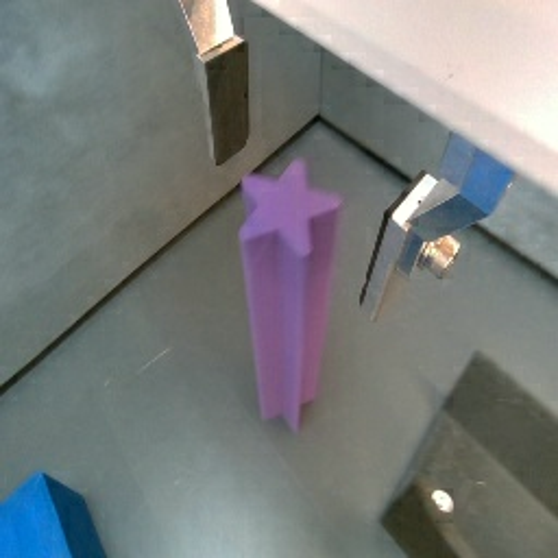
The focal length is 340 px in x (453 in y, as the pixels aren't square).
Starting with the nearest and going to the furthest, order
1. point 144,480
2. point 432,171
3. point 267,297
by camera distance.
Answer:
point 267,297 < point 144,480 < point 432,171

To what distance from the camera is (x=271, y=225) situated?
138 mm

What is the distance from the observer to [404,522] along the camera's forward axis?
19.1cm

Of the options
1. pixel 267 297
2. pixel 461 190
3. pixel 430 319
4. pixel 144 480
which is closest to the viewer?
pixel 461 190

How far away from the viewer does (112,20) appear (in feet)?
0.979

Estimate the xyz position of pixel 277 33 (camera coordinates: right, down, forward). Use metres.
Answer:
(0.006, -0.200, 0.365)

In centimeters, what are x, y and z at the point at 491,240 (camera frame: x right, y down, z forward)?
(21.2, -2.9, 32.7)

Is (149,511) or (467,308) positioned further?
(467,308)

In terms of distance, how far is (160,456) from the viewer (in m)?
0.245

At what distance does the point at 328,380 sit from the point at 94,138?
0.820 ft

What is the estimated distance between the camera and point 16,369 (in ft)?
0.887

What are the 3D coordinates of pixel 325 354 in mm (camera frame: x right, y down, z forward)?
(43, 44, 278)

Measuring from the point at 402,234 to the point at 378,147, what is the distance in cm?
30.7

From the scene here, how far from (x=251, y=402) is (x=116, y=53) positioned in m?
0.256

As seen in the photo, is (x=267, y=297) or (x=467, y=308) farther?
(x=467, y=308)

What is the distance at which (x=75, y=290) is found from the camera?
29.0 cm

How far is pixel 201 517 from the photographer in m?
0.225

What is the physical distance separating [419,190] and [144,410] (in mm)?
232

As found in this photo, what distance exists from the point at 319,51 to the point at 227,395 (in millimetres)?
316

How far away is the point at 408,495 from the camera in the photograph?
0.567ft

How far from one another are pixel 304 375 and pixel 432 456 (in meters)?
0.102

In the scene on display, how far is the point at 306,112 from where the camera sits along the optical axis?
16.15 inches

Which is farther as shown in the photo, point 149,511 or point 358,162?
point 358,162
